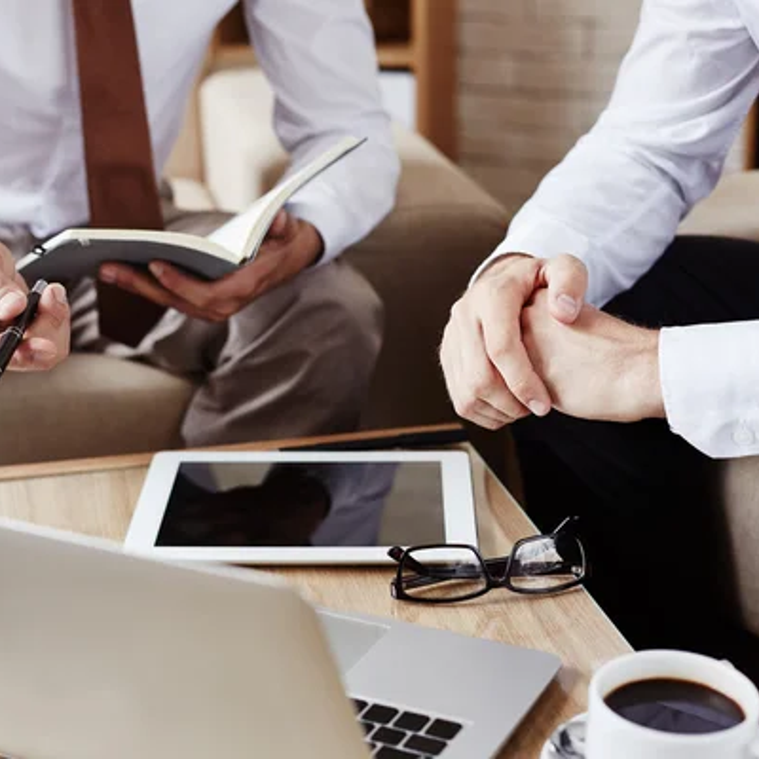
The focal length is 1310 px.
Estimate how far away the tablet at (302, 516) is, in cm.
104.9
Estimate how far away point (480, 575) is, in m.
0.932
